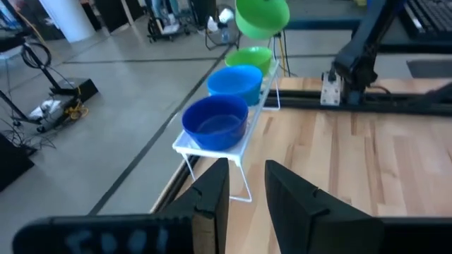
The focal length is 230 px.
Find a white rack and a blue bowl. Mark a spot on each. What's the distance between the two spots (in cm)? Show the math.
White rack: pixel (186, 147), depth ≈ 41.2 cm
Blue bowl: pixel (215, 116), depth ≈ 45.6 cm
Offset across the image ≈ 7.8 cm
Depth offset = 45.6 - 41.2 = 4.4 cm
Total distance = √(offset across the image² + depth offset²) = √(7.8² + 4.4²) = 9.0 cm
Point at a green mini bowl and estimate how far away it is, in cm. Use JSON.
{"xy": [255, 56], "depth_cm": 58.9}
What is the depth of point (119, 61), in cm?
394.2
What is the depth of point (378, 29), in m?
0.504
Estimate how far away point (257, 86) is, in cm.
45.7
